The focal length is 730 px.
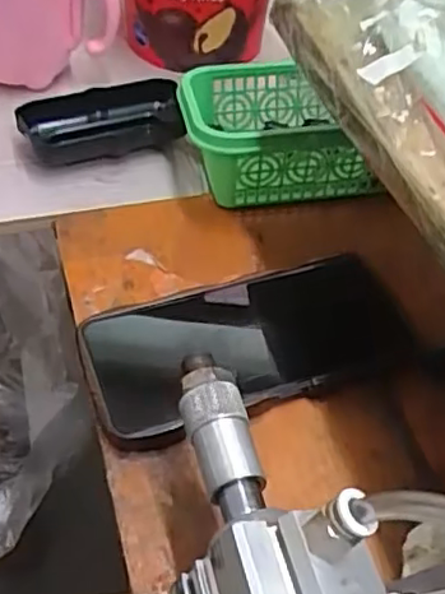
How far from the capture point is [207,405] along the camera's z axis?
0.881ft

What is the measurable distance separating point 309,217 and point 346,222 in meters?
0.023

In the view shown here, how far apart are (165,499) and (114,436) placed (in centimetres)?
3.8

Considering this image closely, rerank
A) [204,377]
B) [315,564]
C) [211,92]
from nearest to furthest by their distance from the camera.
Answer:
1. [315,564]
2. [204,377]
3. [211,92]

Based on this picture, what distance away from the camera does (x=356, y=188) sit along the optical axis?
18.09 inches

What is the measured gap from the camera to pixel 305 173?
17.39 inches

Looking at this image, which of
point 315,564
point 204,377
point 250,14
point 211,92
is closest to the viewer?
point 315,564

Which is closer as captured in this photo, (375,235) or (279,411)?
(279,411)

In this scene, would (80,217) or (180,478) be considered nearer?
(180,478)

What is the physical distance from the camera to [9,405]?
2.314 feet

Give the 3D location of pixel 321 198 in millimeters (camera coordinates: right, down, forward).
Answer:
(63, -62, 462)

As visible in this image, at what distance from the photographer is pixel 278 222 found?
1.486 feet

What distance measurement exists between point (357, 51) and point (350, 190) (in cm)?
14.9

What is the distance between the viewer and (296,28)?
14.27 inches

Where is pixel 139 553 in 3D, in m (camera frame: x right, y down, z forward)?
(-0.035, 0.110, 0.306)

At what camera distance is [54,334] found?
750mm

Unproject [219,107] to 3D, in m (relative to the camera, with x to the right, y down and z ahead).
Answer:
(-0.001, -0.125, 0.485)

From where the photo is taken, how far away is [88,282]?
0.411 m

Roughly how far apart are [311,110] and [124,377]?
0.235 meters

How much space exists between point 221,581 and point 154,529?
103 millimetres

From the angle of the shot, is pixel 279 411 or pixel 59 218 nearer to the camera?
pixel 279 411

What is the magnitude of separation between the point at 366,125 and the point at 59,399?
469 mm

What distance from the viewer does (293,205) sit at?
45.9cm
